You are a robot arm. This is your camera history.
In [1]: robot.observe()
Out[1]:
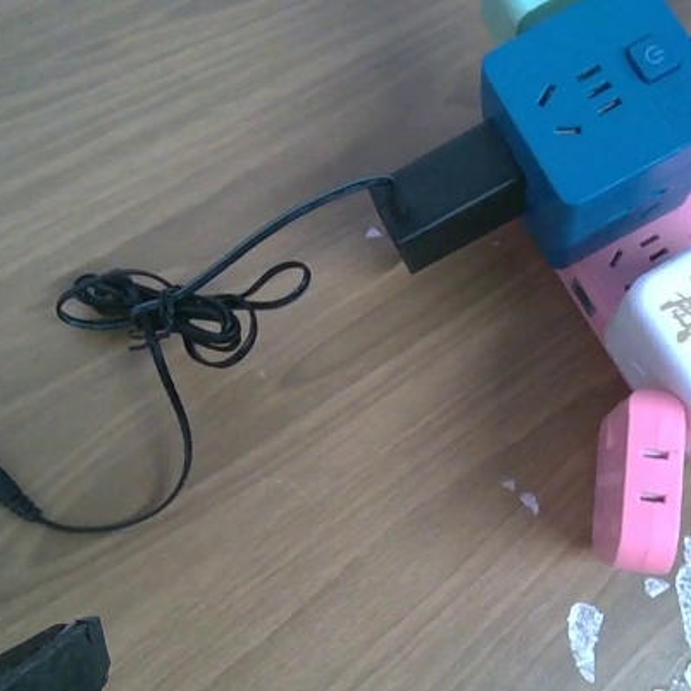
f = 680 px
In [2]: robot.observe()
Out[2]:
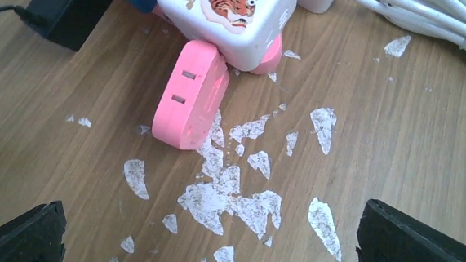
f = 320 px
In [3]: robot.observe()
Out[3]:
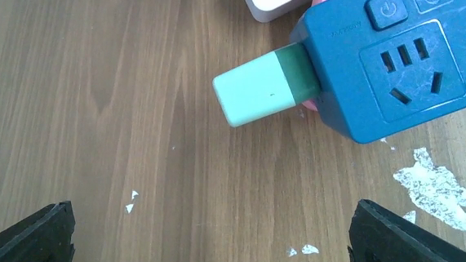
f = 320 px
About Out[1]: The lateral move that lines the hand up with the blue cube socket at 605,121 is 0.057 m right.
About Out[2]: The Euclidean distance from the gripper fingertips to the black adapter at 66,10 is 0.158 m.
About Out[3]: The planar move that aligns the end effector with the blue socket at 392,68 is 0.070 m right and 0.033 m up.
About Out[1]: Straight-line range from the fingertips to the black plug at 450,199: 0.169 m.
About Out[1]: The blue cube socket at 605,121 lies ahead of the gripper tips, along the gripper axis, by 0.151 m.
